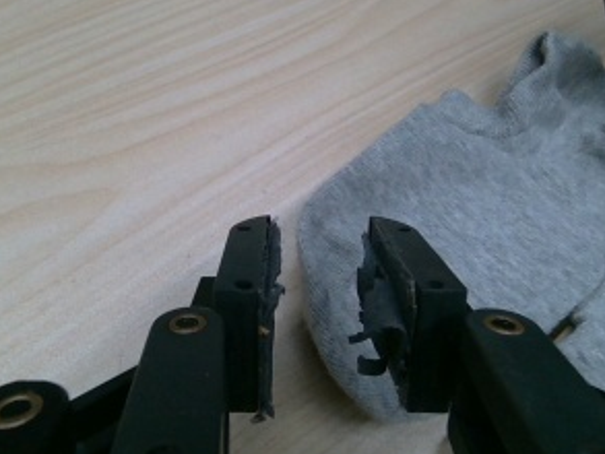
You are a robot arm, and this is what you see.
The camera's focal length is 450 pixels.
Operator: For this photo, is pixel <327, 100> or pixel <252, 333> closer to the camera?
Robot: pixel <252, 333>
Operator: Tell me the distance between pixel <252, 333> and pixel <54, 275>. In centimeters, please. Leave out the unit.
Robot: 7.6
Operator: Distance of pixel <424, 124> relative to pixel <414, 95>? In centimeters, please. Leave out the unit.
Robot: 3.4
